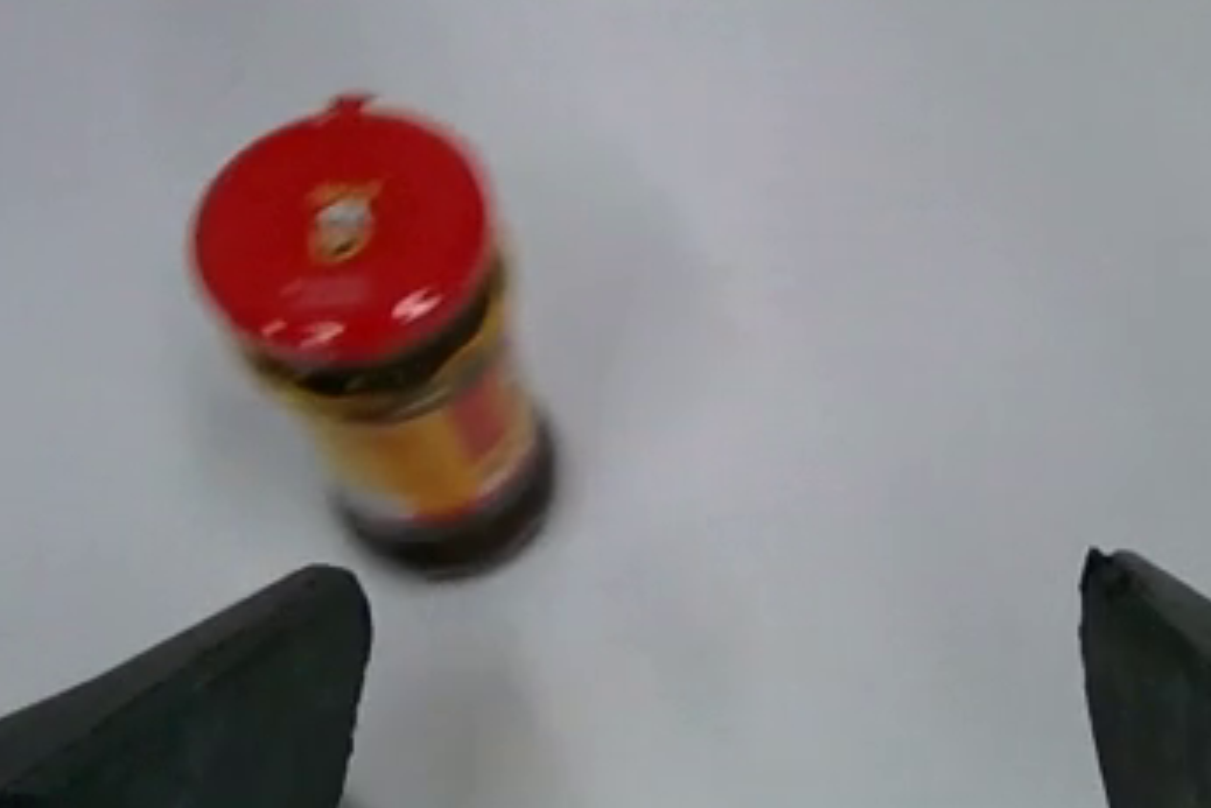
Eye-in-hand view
**Question:** how wide is the red-lidded jar @ (362, 386), more than 1.4 in?
[1] No
[2] Yes
**Answer:** [2] Yes

